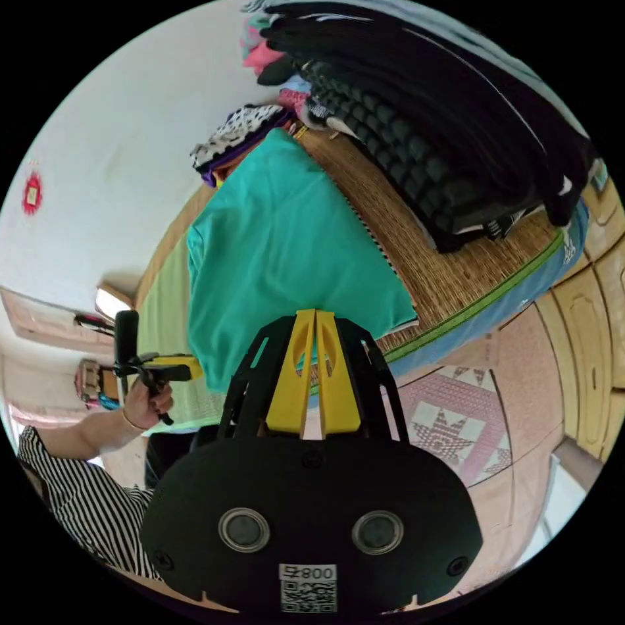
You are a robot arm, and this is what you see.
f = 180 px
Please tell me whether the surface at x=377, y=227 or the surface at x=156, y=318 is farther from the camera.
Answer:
The surface at x=156, y=318
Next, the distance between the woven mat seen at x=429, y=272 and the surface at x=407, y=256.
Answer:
Approx. 0.033 metres
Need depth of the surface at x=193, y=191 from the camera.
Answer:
Approx. 0.649 metres
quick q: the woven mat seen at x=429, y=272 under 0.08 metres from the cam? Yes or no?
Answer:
No
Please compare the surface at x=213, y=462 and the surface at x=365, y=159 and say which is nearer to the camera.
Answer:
The surface at x=213, y=462
